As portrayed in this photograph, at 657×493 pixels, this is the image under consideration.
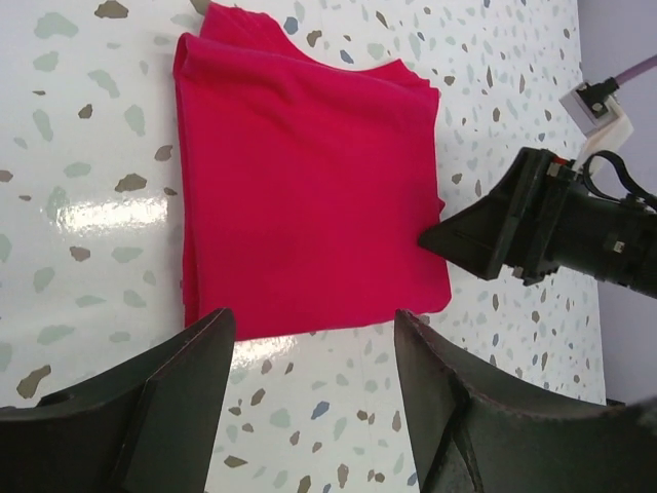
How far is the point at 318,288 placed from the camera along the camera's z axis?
314 mm

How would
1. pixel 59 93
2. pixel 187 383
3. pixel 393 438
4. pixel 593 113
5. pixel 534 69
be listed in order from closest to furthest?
pixel 187 383 → pixel 59 93 → pixel 593 113 → pixel 393 438 → pixel 534 69

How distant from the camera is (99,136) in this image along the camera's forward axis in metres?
0.242

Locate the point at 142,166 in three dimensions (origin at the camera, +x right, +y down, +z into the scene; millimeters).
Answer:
(-124, -53, 256)

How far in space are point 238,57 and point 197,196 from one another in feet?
0.312

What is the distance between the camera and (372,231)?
1.130 feet

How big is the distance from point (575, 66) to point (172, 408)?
738 mm

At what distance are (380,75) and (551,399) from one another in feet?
1.153

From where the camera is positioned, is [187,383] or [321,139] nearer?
[187,383]

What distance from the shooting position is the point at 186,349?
10.1 cm

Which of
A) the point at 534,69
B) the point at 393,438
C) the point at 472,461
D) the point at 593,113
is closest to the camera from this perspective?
the point at 472,461

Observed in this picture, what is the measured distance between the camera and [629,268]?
0.870ft

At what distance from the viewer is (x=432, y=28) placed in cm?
42.1

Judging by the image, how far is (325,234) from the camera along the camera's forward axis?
1.041 ft

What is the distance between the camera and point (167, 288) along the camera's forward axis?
0.265 meters

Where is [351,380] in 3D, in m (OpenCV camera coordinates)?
(0.015, 0.115, 0.354)

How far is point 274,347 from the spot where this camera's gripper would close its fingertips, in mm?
174

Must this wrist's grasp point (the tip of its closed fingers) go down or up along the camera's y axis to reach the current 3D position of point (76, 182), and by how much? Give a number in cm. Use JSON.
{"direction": "up", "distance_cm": 6.4}

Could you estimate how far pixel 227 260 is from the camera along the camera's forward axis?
26.9cm

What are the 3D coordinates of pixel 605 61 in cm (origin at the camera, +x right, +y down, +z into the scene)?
(43.8, -30.6, 64.1)

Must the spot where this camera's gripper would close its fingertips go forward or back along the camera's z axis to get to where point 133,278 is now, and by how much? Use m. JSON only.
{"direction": "forward", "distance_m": 0.104}

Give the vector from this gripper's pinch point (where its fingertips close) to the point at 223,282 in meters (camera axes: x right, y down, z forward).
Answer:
(-0.067, -0.002, 0.119)

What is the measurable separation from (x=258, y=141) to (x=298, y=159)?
3.3cm

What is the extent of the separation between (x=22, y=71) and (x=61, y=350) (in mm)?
159

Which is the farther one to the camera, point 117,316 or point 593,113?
point 593,113

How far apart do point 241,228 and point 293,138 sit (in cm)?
7.9

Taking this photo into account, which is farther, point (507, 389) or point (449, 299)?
point (449, 299)
